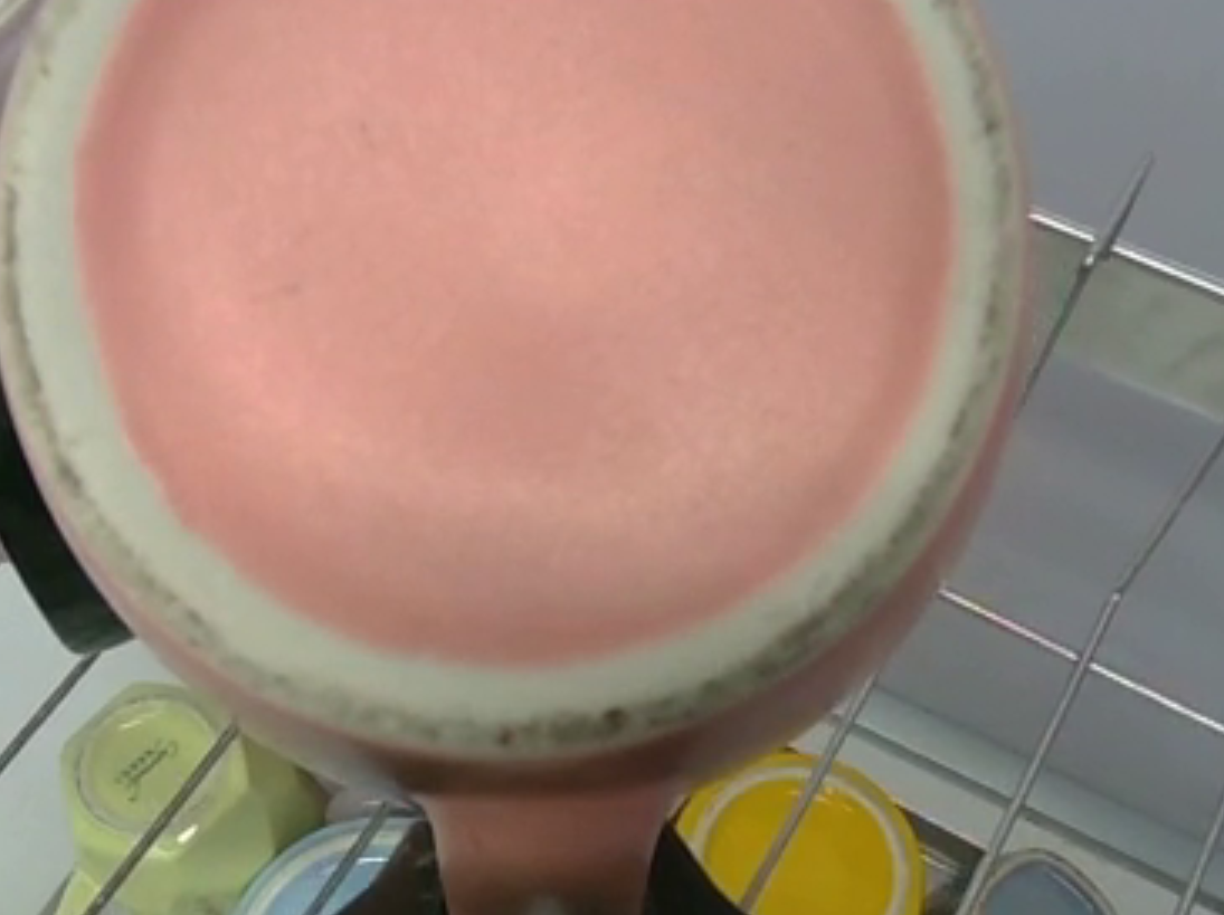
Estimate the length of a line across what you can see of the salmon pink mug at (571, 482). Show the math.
True span ~ 5.7 cm
Endpoints: (41, 482), (987, 482)
Apparent span = 987 - 41 = 946 px
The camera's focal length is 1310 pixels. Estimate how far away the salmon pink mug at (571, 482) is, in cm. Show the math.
Distance from the camera = focal length * true span / apparent span = 1310 * 5.7 / 946 = 7.9 cm
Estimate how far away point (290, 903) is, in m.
0.414
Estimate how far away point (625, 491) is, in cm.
7.6
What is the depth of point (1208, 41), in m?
0.295
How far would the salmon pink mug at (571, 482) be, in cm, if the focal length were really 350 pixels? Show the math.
Distance from the camera = focal length * true span / apparent span = 350 * 5.7 / 946 = 2.1 cm
